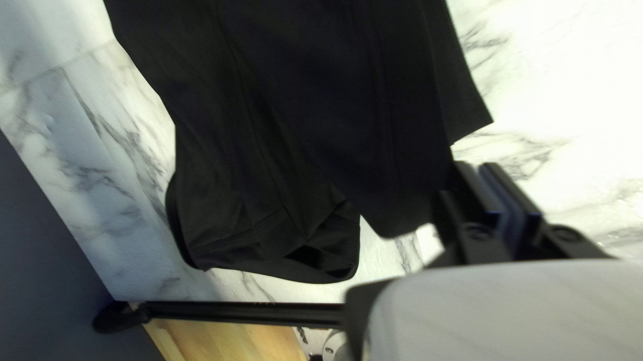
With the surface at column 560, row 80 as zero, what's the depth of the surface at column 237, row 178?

9.4 centimetres

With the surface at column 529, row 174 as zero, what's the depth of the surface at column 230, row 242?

8.1 centimetres

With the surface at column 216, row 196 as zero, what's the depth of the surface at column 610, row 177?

-9.5 centimetres

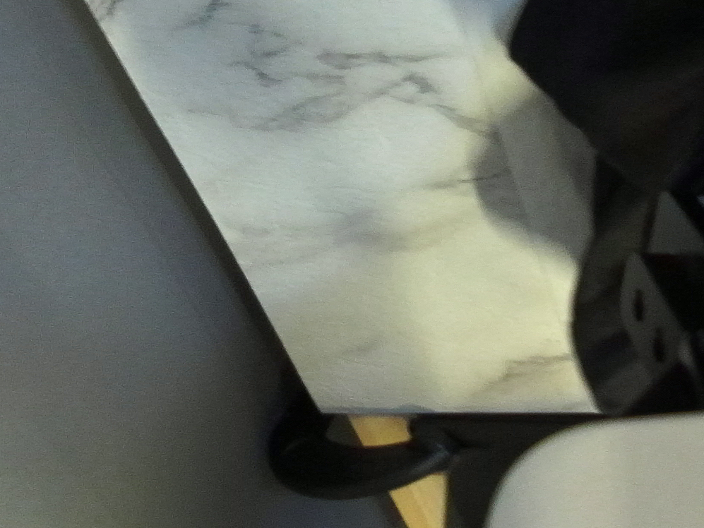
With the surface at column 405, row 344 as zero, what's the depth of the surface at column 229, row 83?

-6.0 centimetres

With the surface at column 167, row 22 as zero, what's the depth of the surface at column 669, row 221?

-17.9 centimetres

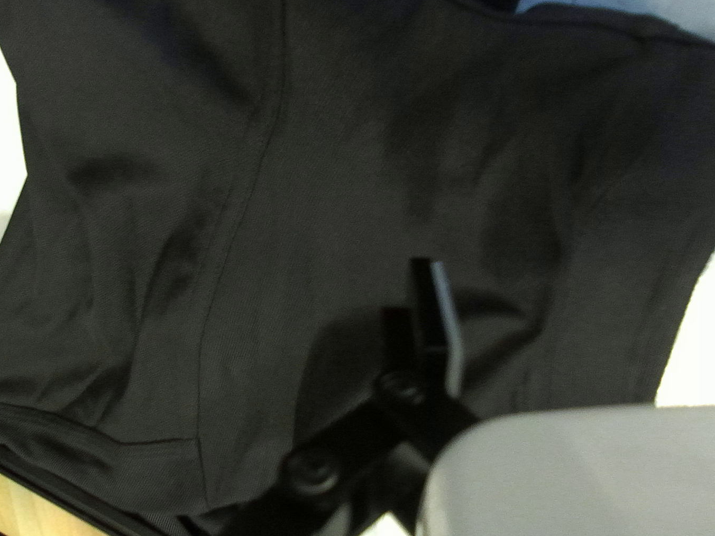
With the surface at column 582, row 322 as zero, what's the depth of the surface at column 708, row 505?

-11.3 centimetres

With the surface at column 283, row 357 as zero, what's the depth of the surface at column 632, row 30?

-7.5 centimetres

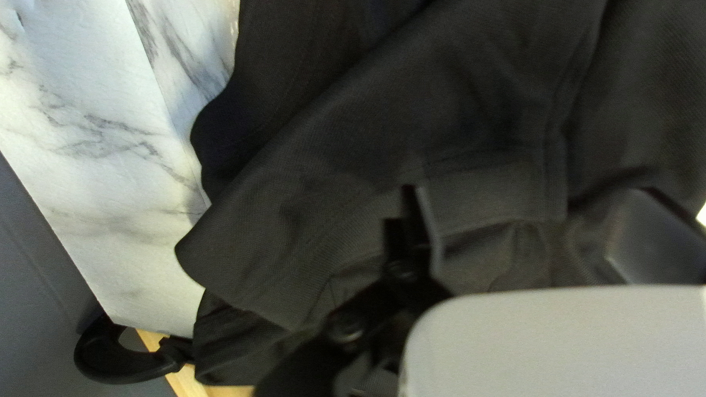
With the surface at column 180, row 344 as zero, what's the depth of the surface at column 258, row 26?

-17.7 centimetres

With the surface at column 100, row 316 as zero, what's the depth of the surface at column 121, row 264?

-7.9 centimetres

